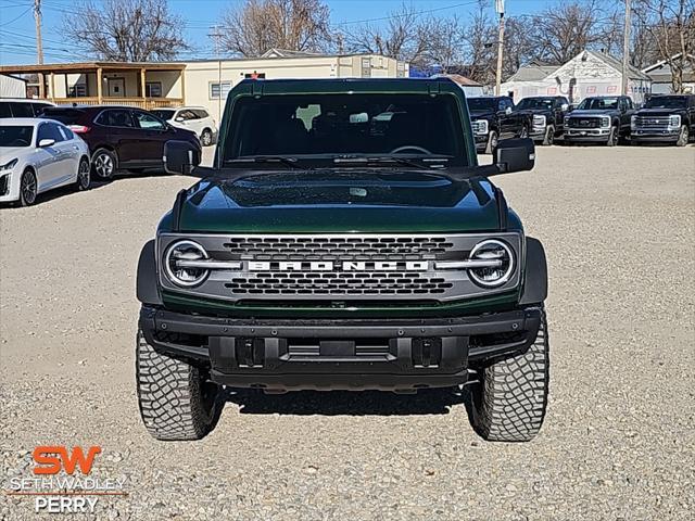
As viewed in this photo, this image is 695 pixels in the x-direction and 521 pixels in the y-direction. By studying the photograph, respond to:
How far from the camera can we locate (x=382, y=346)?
385cm

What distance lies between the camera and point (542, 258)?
4195 millimetres

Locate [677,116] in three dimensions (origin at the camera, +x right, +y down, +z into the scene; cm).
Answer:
(1127, -492, 3000)

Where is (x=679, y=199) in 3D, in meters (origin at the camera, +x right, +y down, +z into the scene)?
(5.92, -1.09, 15.65)

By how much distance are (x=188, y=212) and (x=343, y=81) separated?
77.0 inches

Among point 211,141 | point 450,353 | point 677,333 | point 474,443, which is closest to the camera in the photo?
point 450,353

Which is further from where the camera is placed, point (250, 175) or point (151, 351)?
point (250, 175)

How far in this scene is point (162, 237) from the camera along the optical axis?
156 inches

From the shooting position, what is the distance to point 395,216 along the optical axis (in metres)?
3.90

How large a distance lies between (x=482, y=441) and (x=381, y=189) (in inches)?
55.9

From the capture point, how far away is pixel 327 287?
384 cm

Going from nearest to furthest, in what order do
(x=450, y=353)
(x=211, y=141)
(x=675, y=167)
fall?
(x=450, y=353)
(x=675, y=167)
(x=211, y=141)

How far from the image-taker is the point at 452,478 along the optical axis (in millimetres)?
4160

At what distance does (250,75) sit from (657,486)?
40.2 m

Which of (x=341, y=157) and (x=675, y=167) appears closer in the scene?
(x=341, y=157)

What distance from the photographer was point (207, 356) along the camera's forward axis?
154 inches

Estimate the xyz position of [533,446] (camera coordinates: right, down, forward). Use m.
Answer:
(0.96, 0.96, 4.51)

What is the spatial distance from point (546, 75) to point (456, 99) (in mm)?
73367

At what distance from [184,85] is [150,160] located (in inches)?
1000

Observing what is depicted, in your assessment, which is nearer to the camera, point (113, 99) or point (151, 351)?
point (151, 351)

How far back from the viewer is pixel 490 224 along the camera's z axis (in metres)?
3.95

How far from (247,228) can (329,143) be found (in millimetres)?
1636

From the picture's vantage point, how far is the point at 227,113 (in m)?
5.52
